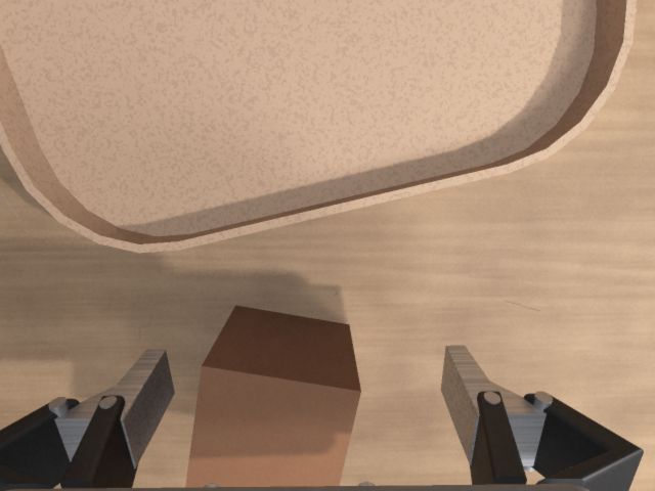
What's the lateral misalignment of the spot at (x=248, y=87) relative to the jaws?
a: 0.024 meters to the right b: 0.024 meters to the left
b
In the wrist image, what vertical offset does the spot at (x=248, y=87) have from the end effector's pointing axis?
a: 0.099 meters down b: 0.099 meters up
b
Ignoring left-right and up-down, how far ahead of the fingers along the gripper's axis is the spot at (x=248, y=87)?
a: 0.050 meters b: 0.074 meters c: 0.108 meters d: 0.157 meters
a
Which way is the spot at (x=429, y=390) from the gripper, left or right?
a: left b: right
b
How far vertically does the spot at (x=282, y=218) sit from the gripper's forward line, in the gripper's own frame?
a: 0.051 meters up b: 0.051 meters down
a
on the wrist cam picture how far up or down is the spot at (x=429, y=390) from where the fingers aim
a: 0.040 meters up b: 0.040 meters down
b
